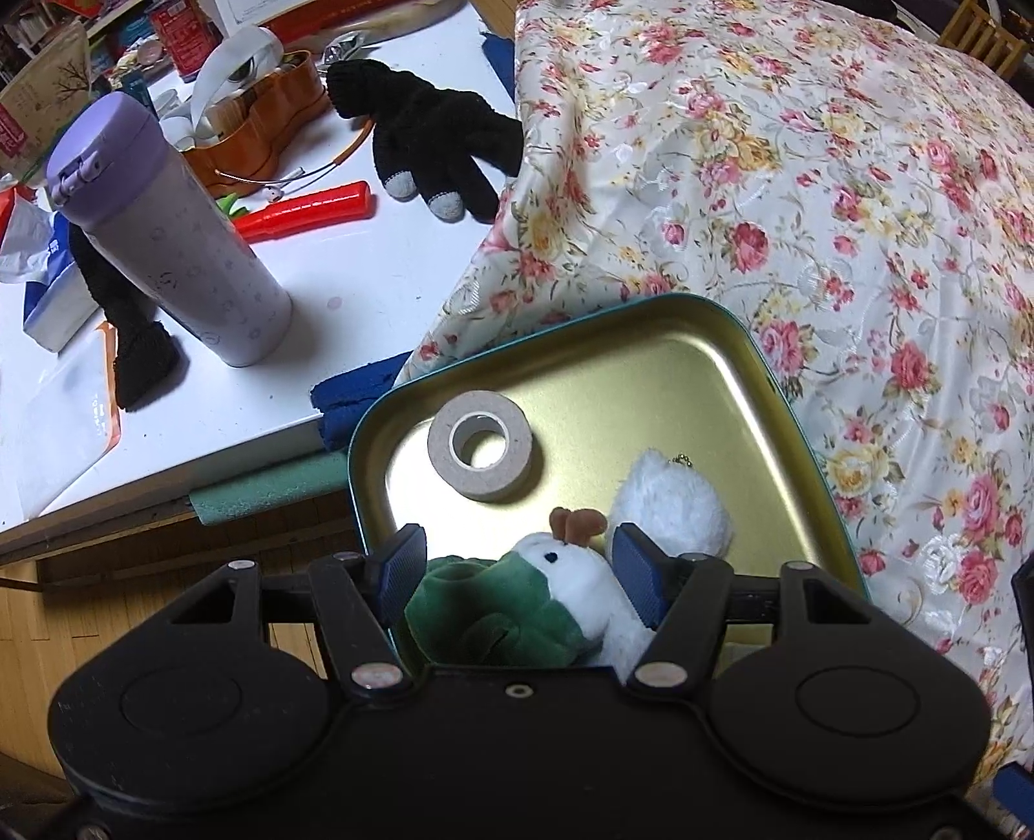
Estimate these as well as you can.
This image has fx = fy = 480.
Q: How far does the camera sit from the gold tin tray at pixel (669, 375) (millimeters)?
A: 235 millimeters
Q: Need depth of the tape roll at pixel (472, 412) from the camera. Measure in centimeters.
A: 21.3 centimeters
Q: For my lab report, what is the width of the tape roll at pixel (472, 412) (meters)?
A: 0.048 meters
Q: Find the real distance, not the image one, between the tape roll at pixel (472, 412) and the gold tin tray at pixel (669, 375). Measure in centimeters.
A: 10.1 centimeters
